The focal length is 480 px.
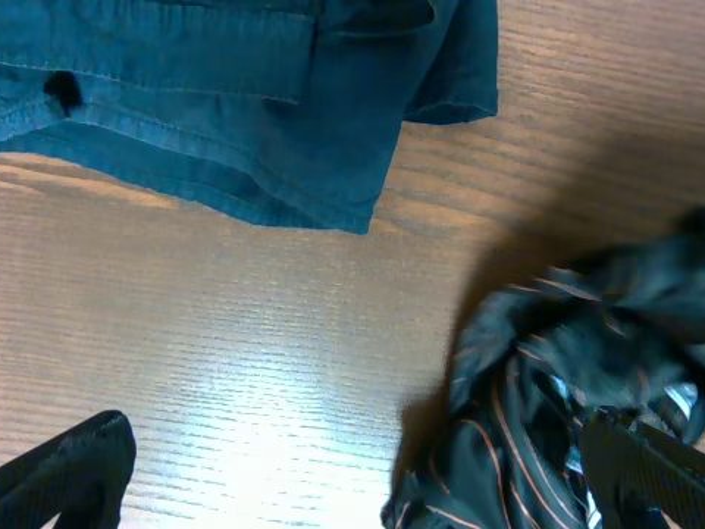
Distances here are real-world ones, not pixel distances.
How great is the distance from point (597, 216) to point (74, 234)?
1.038ft

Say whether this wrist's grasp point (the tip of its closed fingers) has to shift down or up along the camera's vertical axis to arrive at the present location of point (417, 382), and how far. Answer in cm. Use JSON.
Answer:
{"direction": "down", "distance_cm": 3.8}

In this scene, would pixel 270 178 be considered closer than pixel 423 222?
Yes

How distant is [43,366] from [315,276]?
0.17 meters

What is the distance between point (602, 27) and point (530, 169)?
10.3 centimetres

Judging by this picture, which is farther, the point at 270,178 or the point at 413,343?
the point at 413,343

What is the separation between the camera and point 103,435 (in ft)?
0.28

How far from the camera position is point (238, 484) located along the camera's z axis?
0.28 metres

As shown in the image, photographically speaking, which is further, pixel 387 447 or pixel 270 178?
pixel 387 447

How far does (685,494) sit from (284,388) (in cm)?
23.9

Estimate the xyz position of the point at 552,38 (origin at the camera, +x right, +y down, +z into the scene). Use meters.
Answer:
(0.126, -0.142, 0.296)

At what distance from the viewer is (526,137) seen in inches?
11.61

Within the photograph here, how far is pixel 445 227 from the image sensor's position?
0.957ft

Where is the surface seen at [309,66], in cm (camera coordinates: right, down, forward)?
(-2.2, -10.0, 24.1)

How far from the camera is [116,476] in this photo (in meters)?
0.09

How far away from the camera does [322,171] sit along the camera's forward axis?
253 mm

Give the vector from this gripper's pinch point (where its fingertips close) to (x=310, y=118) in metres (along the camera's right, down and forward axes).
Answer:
(-0.022, -0.110, 0.153)

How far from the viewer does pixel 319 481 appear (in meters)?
0.29

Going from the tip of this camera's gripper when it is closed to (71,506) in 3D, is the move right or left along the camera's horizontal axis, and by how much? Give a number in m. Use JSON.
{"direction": "left", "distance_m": 0.047}

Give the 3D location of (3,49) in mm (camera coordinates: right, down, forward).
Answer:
(-150, -93, 206)

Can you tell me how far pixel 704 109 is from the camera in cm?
30.3

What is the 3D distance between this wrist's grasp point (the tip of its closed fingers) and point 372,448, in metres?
0.21

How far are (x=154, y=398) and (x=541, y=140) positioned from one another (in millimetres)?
282

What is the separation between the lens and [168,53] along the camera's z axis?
0.23 meters

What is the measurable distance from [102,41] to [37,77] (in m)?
0.03
